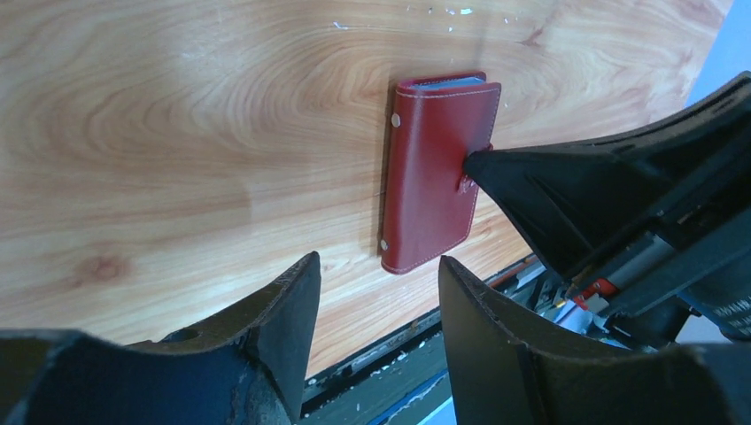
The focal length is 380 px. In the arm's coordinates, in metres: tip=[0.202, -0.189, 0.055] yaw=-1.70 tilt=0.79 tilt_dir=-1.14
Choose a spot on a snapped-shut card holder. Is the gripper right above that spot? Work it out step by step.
Snapped-shut card holder: pixel (445, 105)
Going straight down, the gripper lands at: (310, 213)
Offset right in the image ~ 0.065 m
Offset up in the image ~ 0.046 m
Image right, in the arm's axes = (cos(yaw), sin(yaw)) = (cos(-1.70), sin(-1.70)) = (-0.129, -0.992)
Image up, in the arm's axes = (-sin(yaw), cos(yaw)) = (0.992, -0.129)
Move = offset right * image right + offset up * image up = 0.065 * (-0.129, -0.992) + 0.046 * (0.992, -0.129) = (0.037, -0.070) m
Goal = tip + move = (0.202, -0.189) + (0.037, -0.070) = (0.239, -0.259) m
Length of the move = sqrt(0.037**2 + (-0.070)**2) = 0.079 m
Lined up (within 0.02 m)? 0.079 >= 0.02, so no
